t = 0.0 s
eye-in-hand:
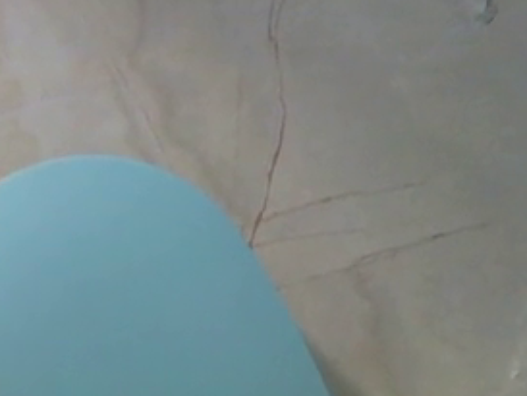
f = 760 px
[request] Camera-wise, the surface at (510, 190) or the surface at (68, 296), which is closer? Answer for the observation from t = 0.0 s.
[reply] The surface at (68, 296).
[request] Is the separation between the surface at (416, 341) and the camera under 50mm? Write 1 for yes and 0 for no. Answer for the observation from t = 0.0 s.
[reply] 0
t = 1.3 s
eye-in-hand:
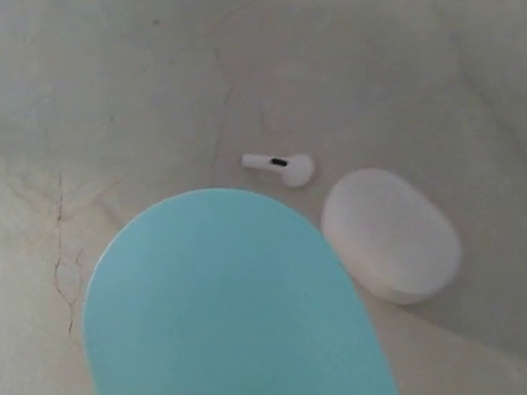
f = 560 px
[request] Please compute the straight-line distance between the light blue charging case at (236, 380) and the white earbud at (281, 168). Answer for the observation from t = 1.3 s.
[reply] 177mm.
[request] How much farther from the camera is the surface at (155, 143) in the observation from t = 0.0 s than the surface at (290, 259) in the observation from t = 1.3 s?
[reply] 25mm.
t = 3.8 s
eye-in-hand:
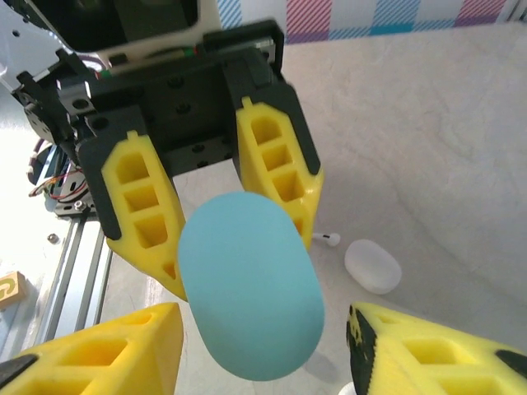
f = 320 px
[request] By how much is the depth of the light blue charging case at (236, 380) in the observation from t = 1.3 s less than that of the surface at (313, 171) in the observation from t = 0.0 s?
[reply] 36mm.
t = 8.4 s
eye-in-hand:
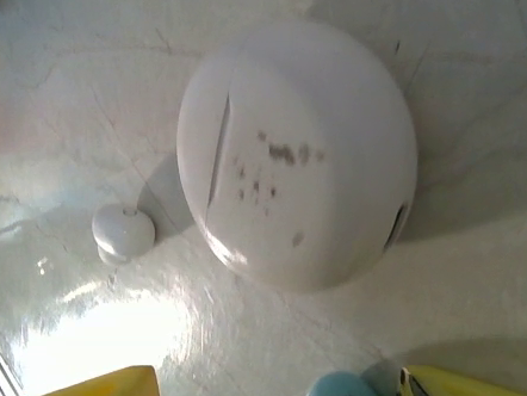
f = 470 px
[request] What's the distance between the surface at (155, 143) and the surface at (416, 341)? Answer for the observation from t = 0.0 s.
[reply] 46mm.
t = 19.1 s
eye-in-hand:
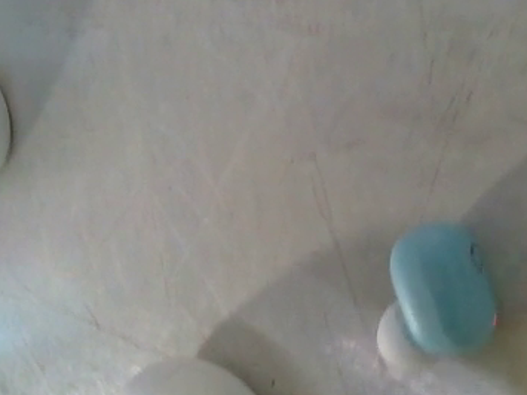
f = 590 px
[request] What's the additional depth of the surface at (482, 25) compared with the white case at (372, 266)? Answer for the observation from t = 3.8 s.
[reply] 284mm.
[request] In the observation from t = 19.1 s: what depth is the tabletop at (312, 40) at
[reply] 111mm.
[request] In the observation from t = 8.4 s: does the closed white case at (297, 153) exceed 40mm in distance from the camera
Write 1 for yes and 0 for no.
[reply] 1
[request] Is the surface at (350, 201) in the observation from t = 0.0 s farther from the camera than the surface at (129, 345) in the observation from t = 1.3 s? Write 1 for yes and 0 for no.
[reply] 1
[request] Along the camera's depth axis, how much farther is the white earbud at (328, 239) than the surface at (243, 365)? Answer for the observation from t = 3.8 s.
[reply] 268mm.
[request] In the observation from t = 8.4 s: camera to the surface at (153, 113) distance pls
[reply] 133mm.
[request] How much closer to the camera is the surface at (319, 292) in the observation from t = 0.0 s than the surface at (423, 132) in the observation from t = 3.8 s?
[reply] 349mm.
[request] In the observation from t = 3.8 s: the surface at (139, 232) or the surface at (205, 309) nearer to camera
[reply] The surface at (205, 309).
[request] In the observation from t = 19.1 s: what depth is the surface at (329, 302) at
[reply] 117mm.
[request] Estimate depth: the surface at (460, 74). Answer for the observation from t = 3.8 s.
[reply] 530mm.
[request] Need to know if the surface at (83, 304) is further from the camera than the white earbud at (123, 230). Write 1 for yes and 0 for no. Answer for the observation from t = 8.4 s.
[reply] 1
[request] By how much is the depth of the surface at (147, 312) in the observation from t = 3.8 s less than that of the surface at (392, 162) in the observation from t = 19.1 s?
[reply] 20mm.
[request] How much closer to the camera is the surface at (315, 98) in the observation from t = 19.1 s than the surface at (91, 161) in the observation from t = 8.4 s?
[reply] 53mm.
